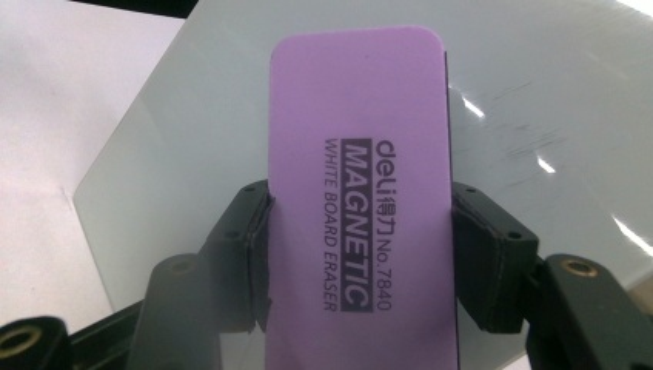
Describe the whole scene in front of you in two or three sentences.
A purple magnetic whiteboard eraser with dark printed lettering sits between the two black fingers of my gripper. Behind it is a shiny, pale grey surface with straight edges and a few bright reflections. A plain whitish surface is visible on the left.
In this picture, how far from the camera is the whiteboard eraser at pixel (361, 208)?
3.4 in
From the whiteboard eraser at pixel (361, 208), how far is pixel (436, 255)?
0.9 in
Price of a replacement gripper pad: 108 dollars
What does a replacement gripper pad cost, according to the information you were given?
108 dollars
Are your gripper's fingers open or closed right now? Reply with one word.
Closed
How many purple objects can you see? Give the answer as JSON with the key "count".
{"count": 1}
